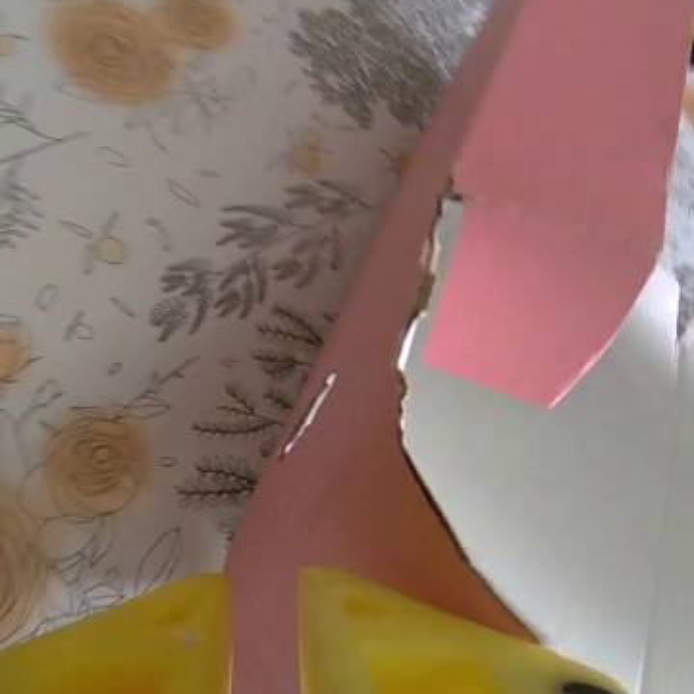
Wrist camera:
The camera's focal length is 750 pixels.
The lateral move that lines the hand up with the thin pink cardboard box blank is 4.0 centimeters to the right.
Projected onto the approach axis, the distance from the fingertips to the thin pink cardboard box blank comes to 3.7 centimeters.
